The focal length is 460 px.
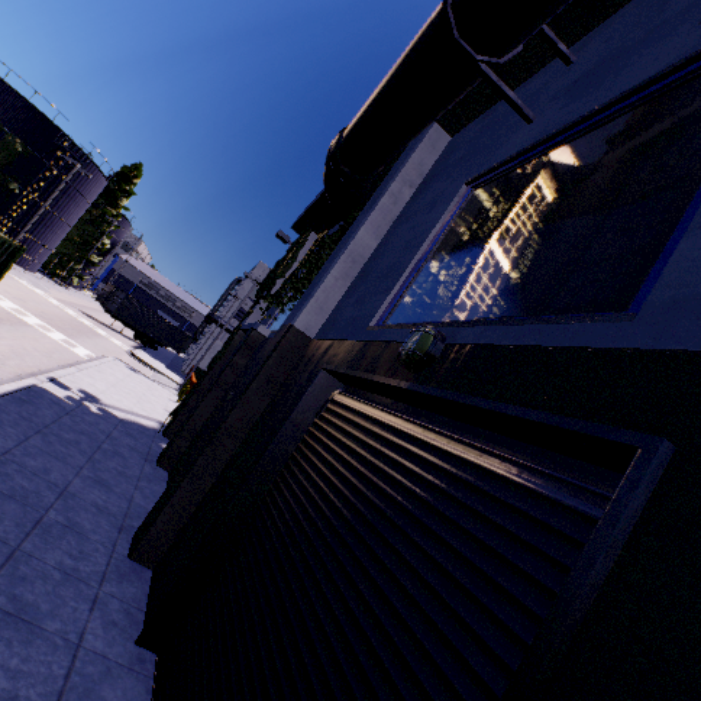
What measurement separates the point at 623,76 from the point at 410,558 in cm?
483

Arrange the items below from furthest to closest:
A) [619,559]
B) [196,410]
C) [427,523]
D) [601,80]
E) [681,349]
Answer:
[196,410] → [601,80] → [427,523] → [681,349] → [619,559]

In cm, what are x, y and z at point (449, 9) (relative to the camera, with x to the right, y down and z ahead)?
(114, -396, 546)

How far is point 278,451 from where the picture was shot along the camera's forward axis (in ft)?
21.2

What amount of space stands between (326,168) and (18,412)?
9058 millimetres

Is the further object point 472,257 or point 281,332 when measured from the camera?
point 281,332

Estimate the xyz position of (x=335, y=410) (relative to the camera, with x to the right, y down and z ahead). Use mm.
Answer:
(-217, 805, 6189)

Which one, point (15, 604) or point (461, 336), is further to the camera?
point (15, 604)

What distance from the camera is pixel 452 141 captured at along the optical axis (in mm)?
9211

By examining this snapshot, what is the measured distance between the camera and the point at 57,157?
40020 mm

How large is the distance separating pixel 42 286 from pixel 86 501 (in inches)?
1577

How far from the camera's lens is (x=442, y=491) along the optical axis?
134 inches

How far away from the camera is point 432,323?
4.68m

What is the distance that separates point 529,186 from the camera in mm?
5162

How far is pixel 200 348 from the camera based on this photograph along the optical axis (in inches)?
1901

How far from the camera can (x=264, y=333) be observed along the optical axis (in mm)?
13837

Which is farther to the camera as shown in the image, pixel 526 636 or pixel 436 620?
pixel 436 620

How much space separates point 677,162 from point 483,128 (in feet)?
16.8

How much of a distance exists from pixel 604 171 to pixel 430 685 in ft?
13.3

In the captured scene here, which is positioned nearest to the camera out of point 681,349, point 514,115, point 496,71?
point 681,349

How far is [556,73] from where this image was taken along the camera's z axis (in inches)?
252

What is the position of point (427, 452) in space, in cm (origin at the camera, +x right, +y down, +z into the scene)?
(63, 84, 386)

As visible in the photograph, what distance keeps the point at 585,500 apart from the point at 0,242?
8.62 m
